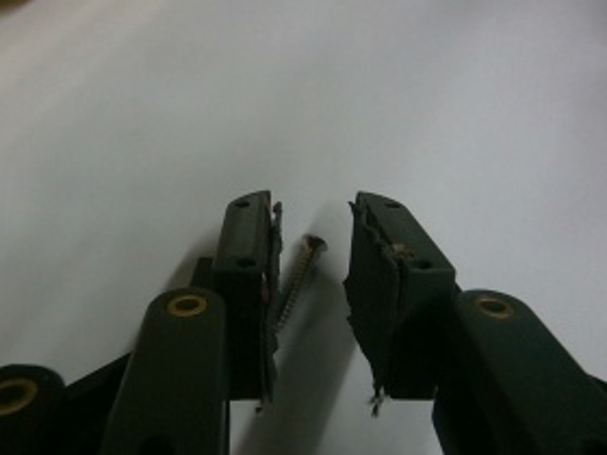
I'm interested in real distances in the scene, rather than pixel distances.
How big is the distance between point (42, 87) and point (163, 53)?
0.118ft

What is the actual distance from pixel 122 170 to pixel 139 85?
0.098 feet

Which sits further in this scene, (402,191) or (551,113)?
(551,113)

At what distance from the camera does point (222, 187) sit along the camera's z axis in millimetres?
118

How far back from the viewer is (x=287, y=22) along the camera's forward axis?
15.3 centimetres

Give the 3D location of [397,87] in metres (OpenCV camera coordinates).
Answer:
(0.029, -0.043, 0.146)

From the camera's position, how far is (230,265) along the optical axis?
0.067m

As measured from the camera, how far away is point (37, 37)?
0.432 ft

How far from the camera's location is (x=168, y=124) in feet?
0.409

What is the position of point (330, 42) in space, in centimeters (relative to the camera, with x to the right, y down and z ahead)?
(0.9, -6.0, 15.1)

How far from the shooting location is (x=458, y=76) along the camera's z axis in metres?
0.153

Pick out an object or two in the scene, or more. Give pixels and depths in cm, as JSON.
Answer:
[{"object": "small dark screw", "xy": [295, 282], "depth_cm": 10.8}]

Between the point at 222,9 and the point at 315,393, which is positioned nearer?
the point at 315,393

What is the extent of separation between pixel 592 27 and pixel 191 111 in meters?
0.151

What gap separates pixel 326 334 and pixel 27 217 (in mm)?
74

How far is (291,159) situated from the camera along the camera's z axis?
126mm

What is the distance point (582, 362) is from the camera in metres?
0.112

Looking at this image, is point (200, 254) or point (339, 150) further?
point (339, 150)
